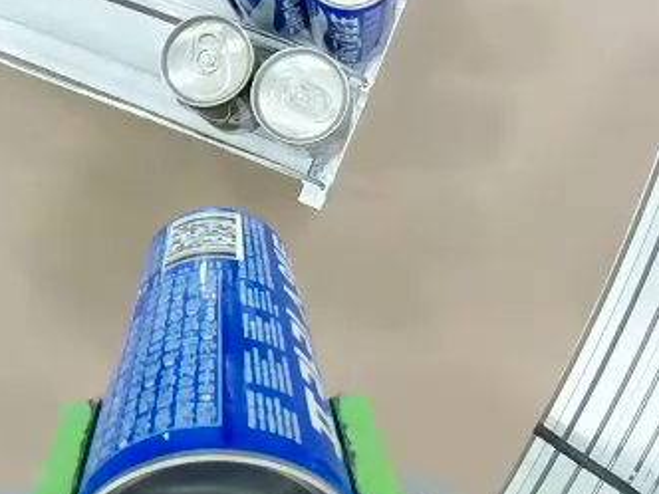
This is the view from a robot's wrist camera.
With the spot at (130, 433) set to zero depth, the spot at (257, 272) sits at 2.3 inches.
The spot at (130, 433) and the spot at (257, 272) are 2.6 inches apart.
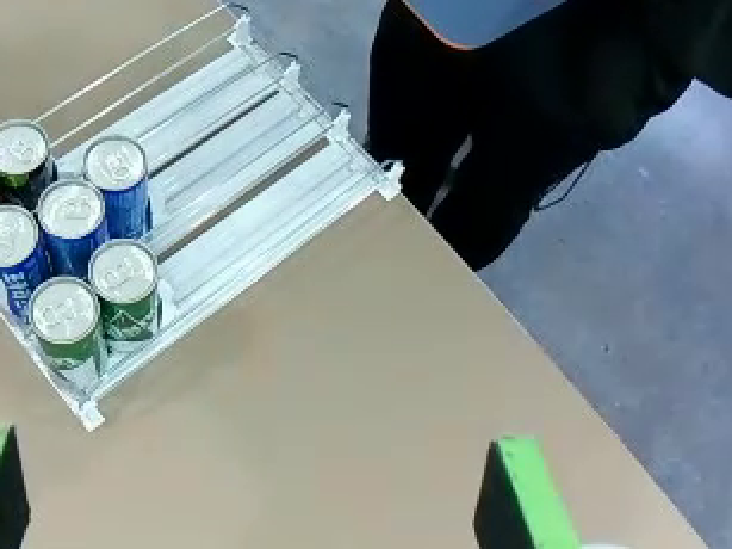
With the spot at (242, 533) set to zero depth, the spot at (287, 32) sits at 51.8 inches.
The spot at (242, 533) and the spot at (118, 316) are 8.4 inches apart.
